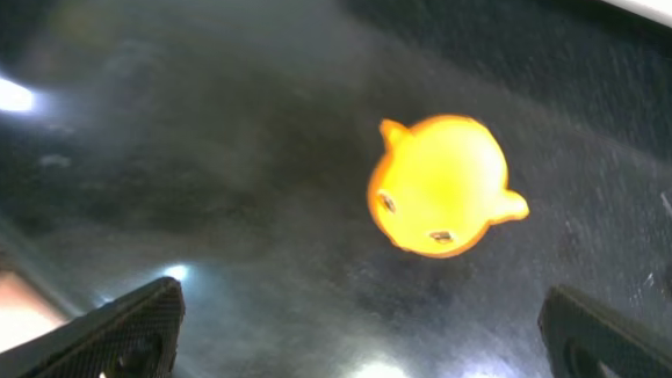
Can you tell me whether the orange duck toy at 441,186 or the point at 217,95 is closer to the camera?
The orange duck toy at 441,186
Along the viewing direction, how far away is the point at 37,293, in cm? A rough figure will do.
About 32 cm
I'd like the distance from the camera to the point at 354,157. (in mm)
About 306 mm
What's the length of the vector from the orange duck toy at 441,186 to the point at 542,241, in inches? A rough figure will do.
About 7 in
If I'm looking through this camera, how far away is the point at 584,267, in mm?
About 262 mm
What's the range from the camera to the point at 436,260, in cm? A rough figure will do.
About 28 cm
